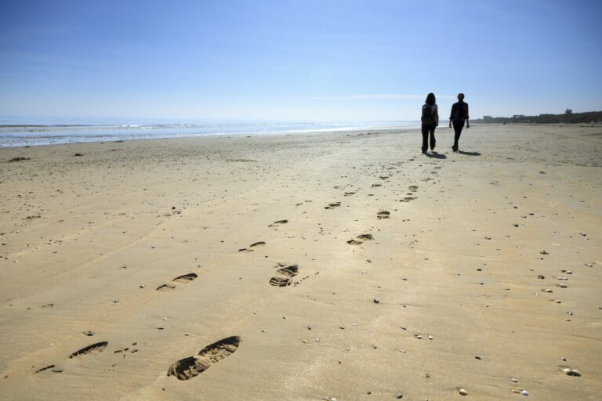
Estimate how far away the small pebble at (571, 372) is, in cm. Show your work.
Endpoints: (562, 370), (581, 374)
Real size: about 8.9 cm
Size in the image = sqrt((581 - 562)^2 + (374 - 370)^2) = 19 px
Focal length: about 350 px
Depth = focal length * real size / size in the image = 350 * 8.9 / 19 = 163.9 cm
